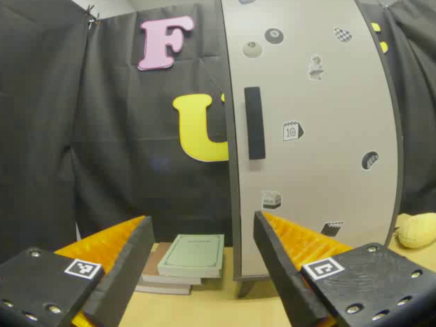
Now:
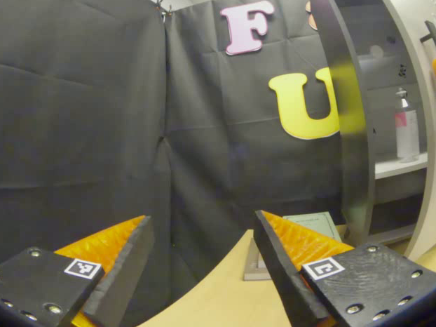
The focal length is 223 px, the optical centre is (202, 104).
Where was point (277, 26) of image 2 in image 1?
[192, 43]
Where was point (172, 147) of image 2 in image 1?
[78, 157]
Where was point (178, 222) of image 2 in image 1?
[85, 230]
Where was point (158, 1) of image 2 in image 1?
[88, 8]
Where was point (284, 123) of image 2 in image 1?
[183, 144]
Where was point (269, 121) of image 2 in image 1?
[169, 140]
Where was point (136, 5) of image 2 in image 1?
[63, 12]
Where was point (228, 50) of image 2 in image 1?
[140, 65]
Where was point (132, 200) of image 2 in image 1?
[37, 206]
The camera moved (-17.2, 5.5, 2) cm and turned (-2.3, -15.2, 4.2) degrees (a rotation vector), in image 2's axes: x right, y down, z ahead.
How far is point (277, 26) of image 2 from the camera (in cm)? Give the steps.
Same point in image 1: (192, 43)
Lens distortion: too large to triangulate
Depth ≈ 105.6 cm
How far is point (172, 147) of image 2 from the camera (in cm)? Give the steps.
Same point in image 1: (78, 157)
Lens distortion: too large to triangulate
Depth ≈ 108.6 cm
